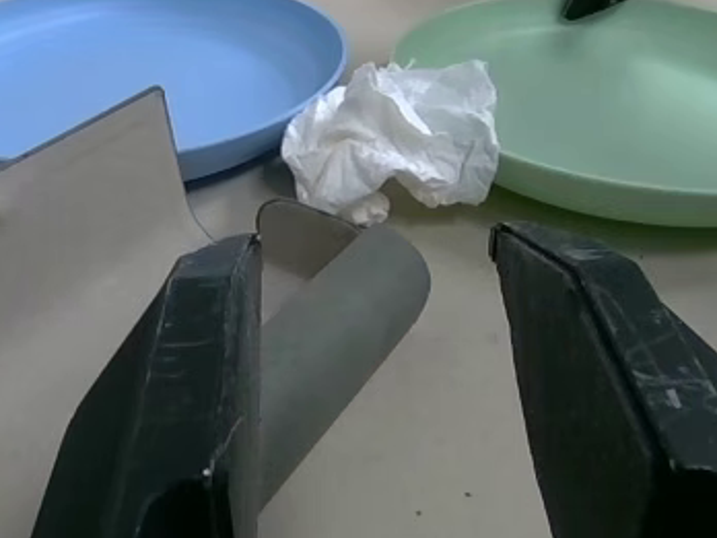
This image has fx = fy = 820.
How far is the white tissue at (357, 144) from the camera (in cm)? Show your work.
Real size ≈ 6.6 cm
Endpoints: (282, 147), (494, 139)
Size in the image = √((494 − 282)² + (147 − 139)²) = 212 px
Depth = focal length × real size ÷ size in the image = 820 × 6.6 ÷ 212 = 25.5 cm
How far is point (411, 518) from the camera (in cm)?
18.2
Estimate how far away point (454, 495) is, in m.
0.188
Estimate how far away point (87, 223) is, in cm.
22.1
